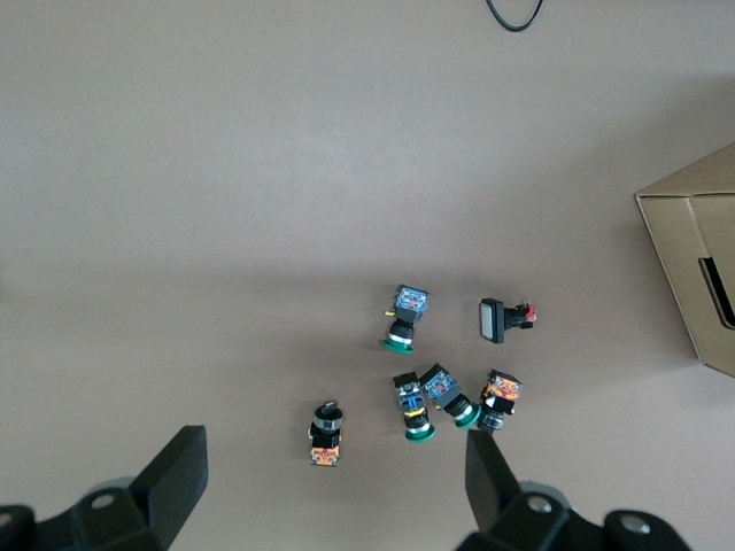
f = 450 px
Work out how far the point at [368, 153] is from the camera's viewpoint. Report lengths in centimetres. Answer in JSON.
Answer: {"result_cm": 52.0}
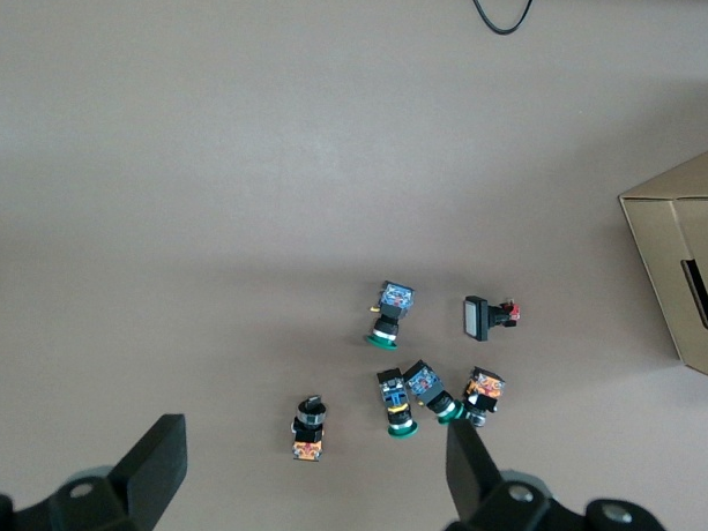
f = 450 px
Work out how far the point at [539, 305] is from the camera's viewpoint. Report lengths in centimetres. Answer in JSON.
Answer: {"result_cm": 56.7}
